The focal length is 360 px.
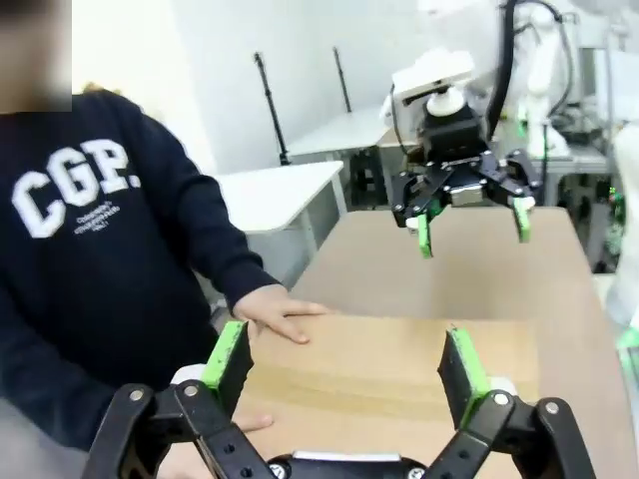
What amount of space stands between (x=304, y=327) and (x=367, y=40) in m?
3.17

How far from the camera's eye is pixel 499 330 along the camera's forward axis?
0.37 metres

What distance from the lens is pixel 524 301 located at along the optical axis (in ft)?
1.69

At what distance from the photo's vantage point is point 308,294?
0.70 metres

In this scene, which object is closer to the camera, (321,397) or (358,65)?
(321,397)

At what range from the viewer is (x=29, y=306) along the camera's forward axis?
35.3 centimetres

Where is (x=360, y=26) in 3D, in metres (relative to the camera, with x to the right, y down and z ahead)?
(0.375, -1.975, 2.855)

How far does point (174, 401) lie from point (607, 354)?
53.2 centimetres

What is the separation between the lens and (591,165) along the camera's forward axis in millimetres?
1190

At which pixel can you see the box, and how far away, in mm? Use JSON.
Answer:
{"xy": [399, 370], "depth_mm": 367}

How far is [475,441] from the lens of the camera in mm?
78

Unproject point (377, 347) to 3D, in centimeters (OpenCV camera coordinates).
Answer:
(6.8, 12.0, 40.5)

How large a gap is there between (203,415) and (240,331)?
48 millimetres

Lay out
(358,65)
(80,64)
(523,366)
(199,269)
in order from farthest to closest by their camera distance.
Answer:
1. (358,65)
2. (80,64)
3. (199,269)
4. (523,366)

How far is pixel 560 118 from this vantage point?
5.299ft

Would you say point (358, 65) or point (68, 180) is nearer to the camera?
point (68, 180)

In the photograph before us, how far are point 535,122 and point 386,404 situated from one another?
1.50 metres

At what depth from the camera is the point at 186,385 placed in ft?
0.32
